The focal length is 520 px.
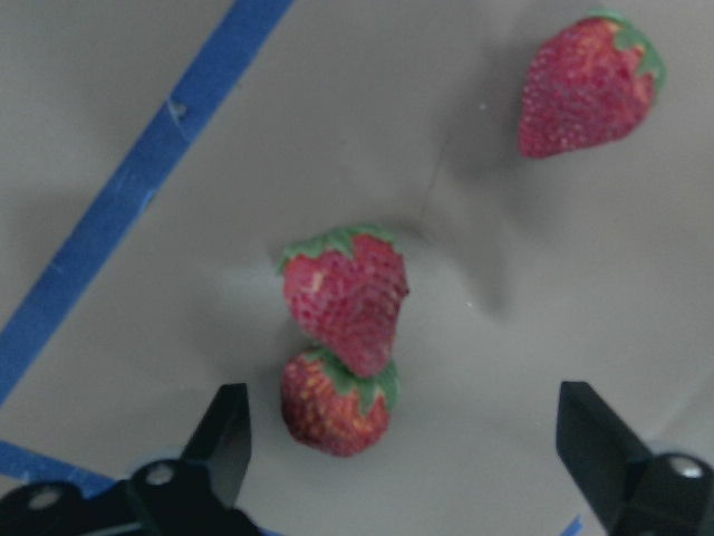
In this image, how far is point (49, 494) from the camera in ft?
0.299

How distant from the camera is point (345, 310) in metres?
0.120

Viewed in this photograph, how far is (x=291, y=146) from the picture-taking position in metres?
0.128

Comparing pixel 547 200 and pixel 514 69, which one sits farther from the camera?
pixel 547 200

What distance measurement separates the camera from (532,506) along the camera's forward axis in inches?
8.76

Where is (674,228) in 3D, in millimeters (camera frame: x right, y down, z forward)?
(110, -14, 185)

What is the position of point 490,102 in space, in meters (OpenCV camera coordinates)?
(0.034, -0.045, 0.142)

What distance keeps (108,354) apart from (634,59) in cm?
14.7

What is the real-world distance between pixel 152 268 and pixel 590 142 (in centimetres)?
11.5

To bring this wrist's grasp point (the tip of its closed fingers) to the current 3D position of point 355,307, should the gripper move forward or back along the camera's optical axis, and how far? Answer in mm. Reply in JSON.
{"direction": "back", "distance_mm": 38}

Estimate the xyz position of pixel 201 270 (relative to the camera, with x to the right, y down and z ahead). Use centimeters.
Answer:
(-4.2, 0.1, 13.3)

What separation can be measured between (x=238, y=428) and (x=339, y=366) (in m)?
0.029

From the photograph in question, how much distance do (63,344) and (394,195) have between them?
0.302 feet

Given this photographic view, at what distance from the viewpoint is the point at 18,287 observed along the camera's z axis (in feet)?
0.392

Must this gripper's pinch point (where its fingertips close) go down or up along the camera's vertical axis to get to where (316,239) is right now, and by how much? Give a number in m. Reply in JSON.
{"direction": "up", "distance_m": 0.045}

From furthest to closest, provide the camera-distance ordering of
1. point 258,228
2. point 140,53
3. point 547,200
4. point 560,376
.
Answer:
point 560,376 → point 547,200 → point 258,228 → point 140,53

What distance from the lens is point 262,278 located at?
0.458 ft

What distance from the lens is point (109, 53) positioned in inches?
4.25

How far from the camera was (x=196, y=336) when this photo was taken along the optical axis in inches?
5.49

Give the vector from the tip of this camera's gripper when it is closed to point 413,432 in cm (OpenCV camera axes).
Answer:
(0.5, 1.9, 2.2)

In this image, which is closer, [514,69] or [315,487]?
[514,69]

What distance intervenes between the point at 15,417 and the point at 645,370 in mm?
218

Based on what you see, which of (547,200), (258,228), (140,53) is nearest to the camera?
(140,53)

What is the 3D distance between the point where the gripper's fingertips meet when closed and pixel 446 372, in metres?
0.023

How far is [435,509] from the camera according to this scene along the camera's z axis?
0.660 feet

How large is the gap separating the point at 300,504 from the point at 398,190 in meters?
0.111

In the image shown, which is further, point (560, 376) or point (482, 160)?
point (560, 376)
